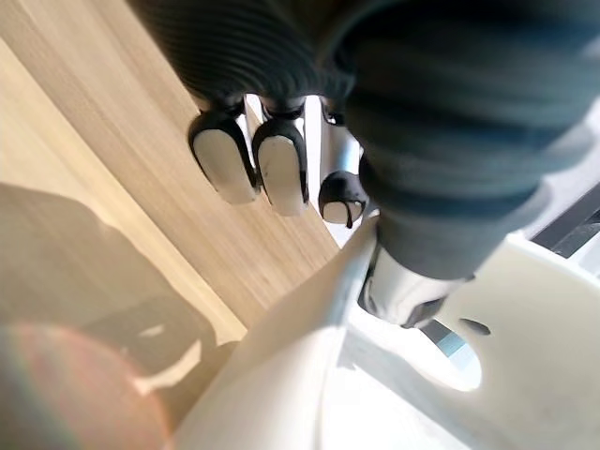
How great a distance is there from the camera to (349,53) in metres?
0.052

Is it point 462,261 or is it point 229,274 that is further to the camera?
point 229,274

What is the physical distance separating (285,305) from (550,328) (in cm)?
8.8

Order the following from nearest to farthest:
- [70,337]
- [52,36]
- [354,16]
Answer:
[354,16] → [70,337] → [52,36]

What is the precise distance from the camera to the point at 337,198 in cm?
9.8

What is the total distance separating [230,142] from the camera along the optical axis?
84 millimetres

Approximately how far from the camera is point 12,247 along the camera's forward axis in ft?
0.238

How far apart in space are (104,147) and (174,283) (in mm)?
61

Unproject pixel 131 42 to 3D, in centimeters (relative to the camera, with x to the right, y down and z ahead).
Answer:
(-6.6, -7.1, 10.5)

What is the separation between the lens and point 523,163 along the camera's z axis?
0.157 ft

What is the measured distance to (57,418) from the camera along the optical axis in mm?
62

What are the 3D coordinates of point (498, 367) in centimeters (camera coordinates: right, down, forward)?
(7.4, 5.1, 10.9)

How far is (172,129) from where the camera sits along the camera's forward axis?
0.117 metres

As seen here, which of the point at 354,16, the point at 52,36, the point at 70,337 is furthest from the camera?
the point at 52,36

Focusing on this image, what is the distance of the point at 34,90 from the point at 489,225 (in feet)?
0.494

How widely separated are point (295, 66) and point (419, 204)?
0.040 meters

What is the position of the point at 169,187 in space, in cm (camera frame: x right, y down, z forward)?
(-6.0, -2.0, 12.2)

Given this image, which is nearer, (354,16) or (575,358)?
(354,16)

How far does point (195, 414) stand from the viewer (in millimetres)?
78

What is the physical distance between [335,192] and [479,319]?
71 mm

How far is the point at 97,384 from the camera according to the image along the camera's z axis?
73mm

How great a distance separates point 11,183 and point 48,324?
0.143 feet

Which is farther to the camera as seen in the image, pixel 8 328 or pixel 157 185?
pixel 157 185
